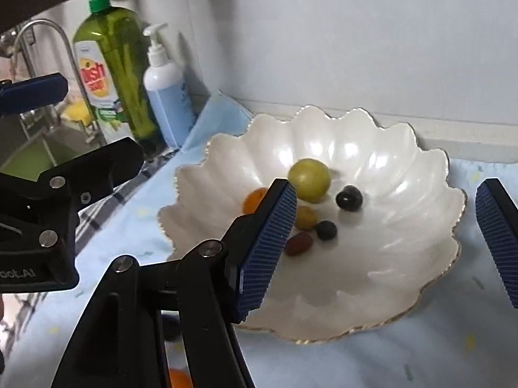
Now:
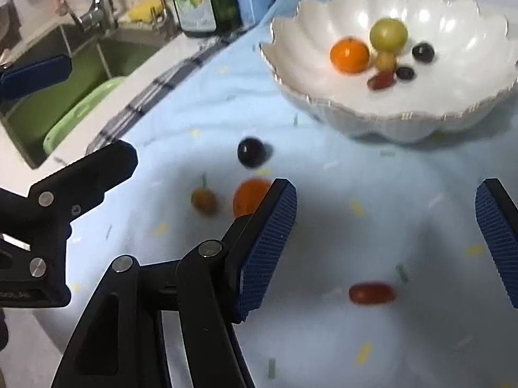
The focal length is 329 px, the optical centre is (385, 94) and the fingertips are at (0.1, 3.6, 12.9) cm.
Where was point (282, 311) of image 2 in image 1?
out of view
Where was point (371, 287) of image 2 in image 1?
out of view
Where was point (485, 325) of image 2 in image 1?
out of view
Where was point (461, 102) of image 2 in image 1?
[388, 276]
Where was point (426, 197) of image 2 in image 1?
out of view
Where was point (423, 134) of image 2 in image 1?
[342, 331]
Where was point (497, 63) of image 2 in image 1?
[433, 218]
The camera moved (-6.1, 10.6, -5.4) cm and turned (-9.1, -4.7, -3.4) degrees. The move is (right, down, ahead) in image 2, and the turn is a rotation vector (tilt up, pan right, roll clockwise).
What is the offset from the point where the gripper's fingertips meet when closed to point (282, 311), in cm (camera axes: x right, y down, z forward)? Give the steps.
In image 1: out of view, so can't triangulate
Depth ≈ 17.7 cm
Right of the camera ≈ -7.0 cm
Down from the camera ≈ 14.6 cm
From the fingertips = (right, down, depth) − fingertips = (-7.0, 14.6, 17.7) − (0.1, 3.6, 12.9) = (-7.1, 11.0, 4.8) cm
Is that point where the fingertips would close? no
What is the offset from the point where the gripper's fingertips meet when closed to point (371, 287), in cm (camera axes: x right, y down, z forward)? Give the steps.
In image 1: out of view, so can't triangulate
Depth ≈ 18.8 cm
Right of the camera ≈ -1.0 cm
Down from the camera ≈ 12.6 cm
From the fingertips = (right, down, depth) − fingertips = (-1.0, 12.6, 18.8) − (0.1, 3.6, 12.9) = (-1.1, 9.0, 5.9) cm
Is that point where the fingertips would close? no
